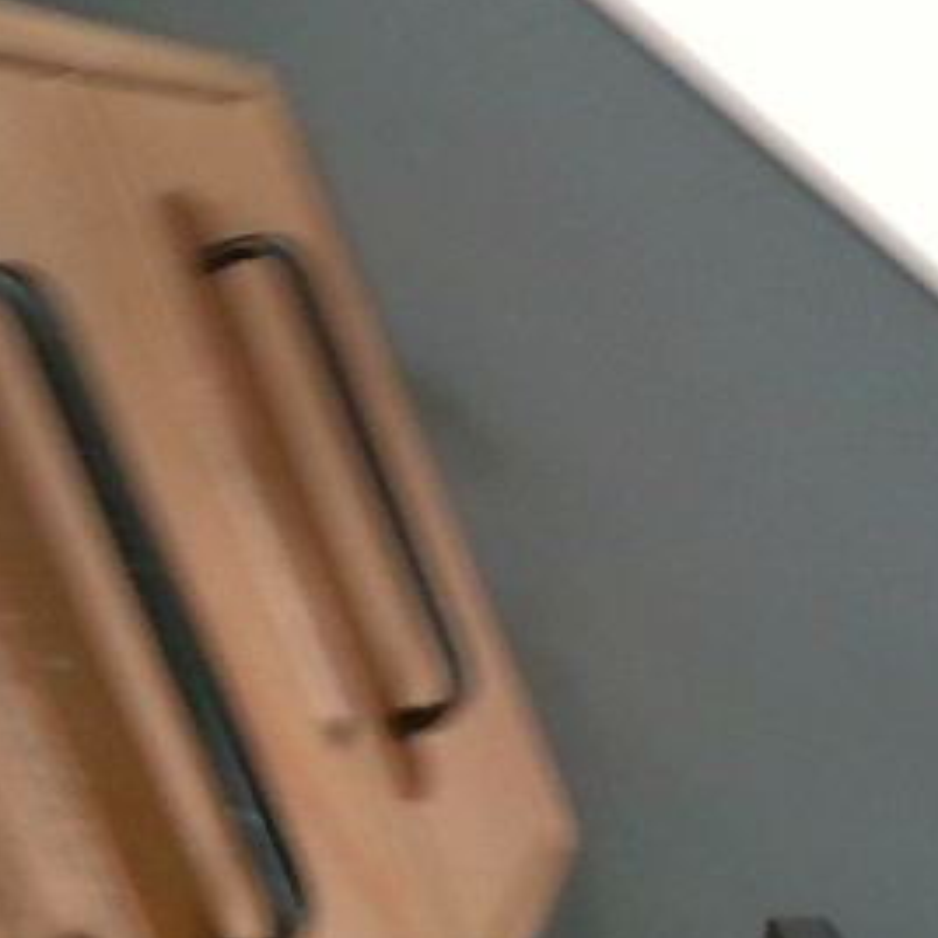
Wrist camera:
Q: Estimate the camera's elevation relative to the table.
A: The camera is at 52.1 centimetres.
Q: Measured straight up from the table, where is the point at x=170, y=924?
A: It's 29.3 centimetres up.
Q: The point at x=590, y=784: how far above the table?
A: It's 0.0 centimetres up.
